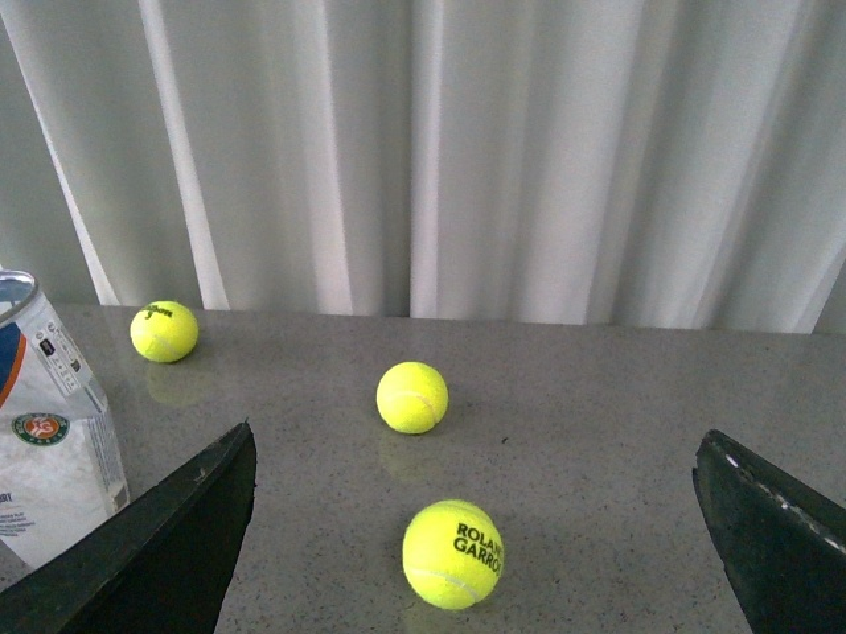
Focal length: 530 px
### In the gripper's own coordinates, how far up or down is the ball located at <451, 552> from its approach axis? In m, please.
Down 0.224 m.

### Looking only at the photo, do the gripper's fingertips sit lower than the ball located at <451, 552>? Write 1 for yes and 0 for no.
0.

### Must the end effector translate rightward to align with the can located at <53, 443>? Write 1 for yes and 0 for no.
0

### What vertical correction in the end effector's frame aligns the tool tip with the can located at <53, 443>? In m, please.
Down 0.145 m.

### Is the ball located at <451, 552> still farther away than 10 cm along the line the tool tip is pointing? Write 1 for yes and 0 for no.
1

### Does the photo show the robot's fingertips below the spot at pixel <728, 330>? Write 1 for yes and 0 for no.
1.

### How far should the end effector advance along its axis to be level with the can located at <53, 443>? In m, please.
Approx. 0.154 m.

